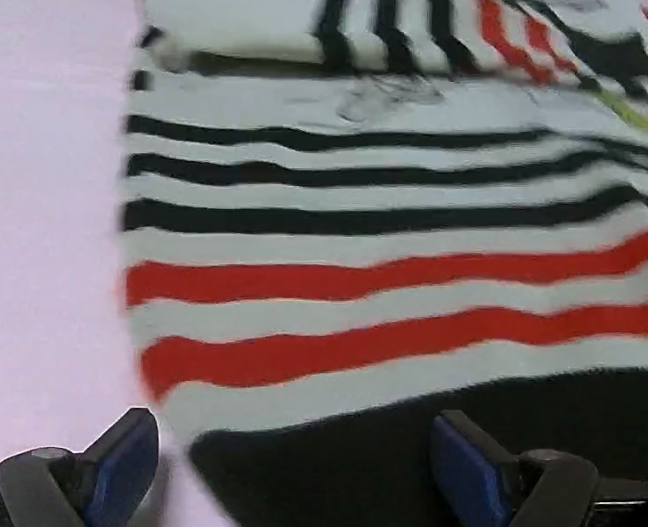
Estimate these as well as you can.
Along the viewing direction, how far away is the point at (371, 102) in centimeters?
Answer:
35.8
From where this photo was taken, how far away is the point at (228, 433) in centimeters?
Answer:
18.6
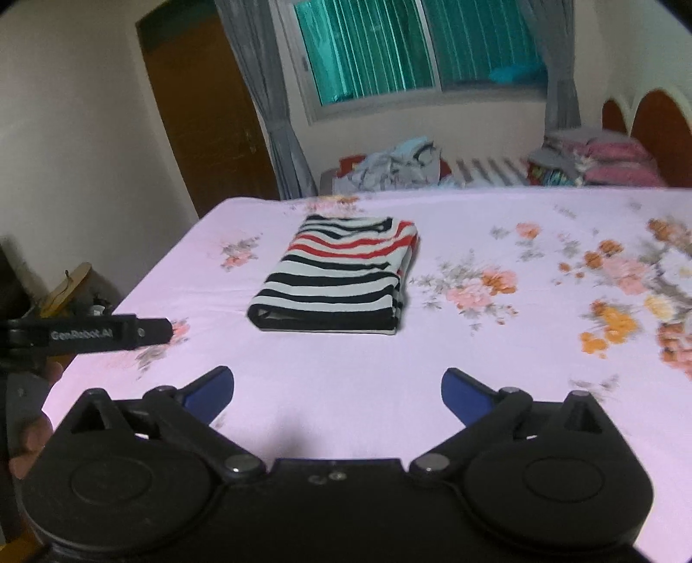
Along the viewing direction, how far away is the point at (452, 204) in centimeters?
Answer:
66.6
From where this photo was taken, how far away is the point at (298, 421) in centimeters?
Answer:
33.6
